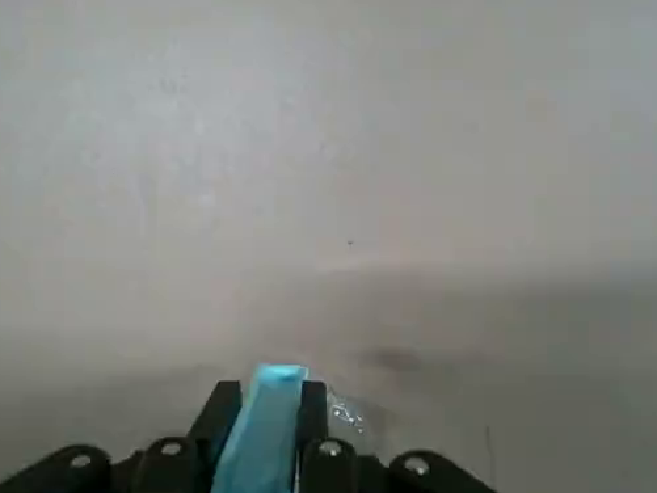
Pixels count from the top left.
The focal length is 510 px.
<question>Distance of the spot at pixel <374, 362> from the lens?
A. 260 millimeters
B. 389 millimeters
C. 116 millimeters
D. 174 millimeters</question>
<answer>A</answer>
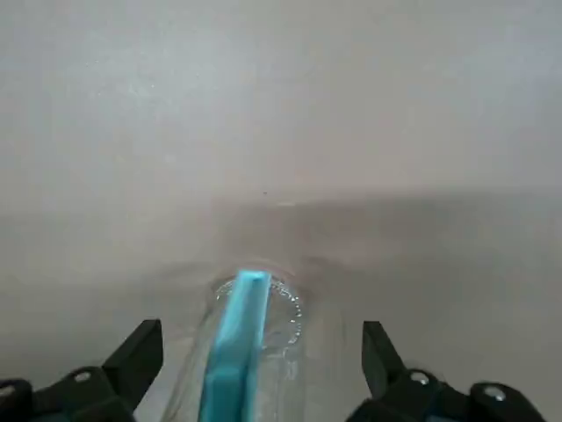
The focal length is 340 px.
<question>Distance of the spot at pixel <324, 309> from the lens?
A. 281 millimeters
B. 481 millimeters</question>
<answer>A</answer>
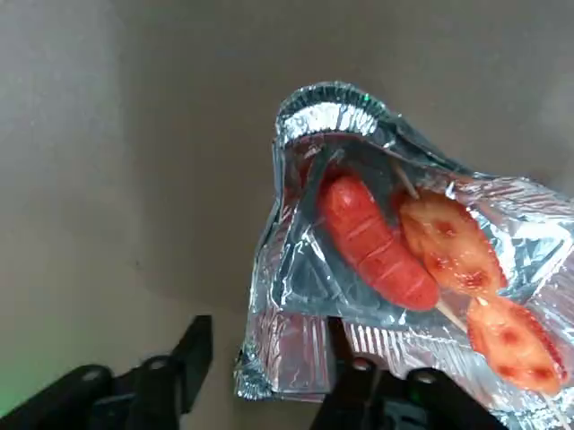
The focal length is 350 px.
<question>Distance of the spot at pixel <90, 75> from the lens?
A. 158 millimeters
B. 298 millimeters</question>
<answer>A</answer>
